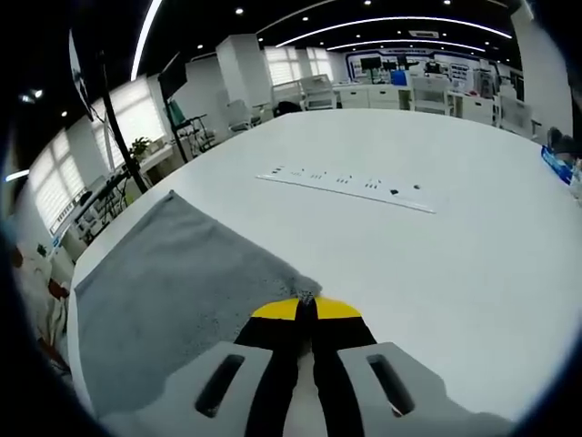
(1) Could you estimate how far the table at 436,237 is from the camera? (in mm) Roughly is fine.
Solution: About 148 mm.
(2) Estimate the camera's range to the towel at 173,282. (in mm) Roughly is fine.
Solution: About 162 mm.
(3) What's the z-distance of the surface at 216,123 from the camera? (in mm) Roughly is fine.
Solution: About 4124 mm.
(4) How far away from the viewer does the long white strip at 346,189 sit? (in mm) Roughly is fine.
Solution: About 242 mm.
(5) Distance from the towel at 173,282 to the long white strip at 346,189? (in mm) Roughly is fine.
Solution: About 234 mm.
(6) Tell me the distance between the surface at 191,65 and the table at 436,237. (in mm) Roughly is fine.
Solution: About 5488 mm.
(7) Check whether the surface at 176,296 lies at a greater depth than the surface at 366,96. (Y/N)
Solution: N.
